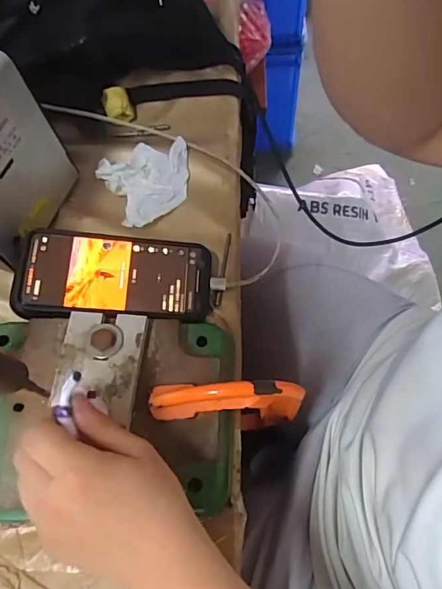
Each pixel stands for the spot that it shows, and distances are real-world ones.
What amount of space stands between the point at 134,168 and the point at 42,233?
4.69 inches

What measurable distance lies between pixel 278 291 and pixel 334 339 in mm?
95

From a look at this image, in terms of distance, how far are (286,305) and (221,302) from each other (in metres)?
0.15

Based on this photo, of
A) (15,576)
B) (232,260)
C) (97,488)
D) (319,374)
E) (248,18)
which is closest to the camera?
(97,488)

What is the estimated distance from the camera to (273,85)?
1215 millimetres

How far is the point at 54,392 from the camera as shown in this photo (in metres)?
0.36

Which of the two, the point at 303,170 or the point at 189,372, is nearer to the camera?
the point at 189,372

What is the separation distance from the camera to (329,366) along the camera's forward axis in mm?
505

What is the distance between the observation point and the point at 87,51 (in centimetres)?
49.9

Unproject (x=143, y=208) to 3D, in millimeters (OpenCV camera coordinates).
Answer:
(-76, -85, 480)

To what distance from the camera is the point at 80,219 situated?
0.49 meters

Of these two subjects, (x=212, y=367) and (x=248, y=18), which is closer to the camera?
(x=212, y=367)

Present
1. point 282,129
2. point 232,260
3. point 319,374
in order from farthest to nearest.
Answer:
point 282,129, point 319,374, point 232,260

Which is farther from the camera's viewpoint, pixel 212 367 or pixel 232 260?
pixel 232 260

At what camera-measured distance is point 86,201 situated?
1.627 feet

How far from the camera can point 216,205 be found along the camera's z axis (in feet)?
1.59

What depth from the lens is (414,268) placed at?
1.16m

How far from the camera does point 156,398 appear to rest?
347 mm

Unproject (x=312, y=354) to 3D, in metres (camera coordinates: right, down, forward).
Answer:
(0.109, 0.071, 0.517)

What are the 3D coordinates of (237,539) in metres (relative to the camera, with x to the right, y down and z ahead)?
(0.014, 0.193, 0.342)

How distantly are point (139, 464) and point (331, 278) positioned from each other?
1.197 ft

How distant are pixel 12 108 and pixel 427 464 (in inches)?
16.77

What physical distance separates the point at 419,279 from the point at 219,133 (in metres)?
0.84
